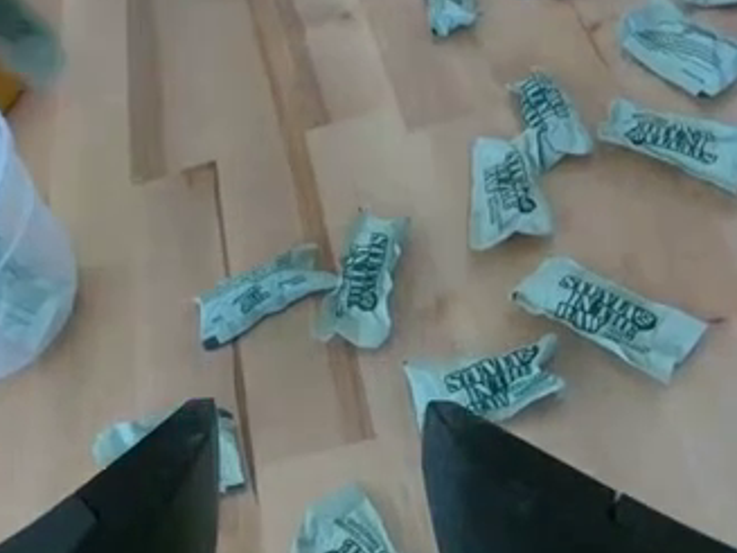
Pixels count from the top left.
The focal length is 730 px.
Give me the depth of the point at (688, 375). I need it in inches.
Around 9.7 inches.
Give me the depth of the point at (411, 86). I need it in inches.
Around 13.6 inches.
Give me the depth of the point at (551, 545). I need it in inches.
Around 2.8 inches.
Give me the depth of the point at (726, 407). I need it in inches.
Around 9.5 inches.
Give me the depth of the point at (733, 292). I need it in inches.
Around 10.3 inches.
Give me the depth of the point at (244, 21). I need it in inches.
Around 15.6 inches.
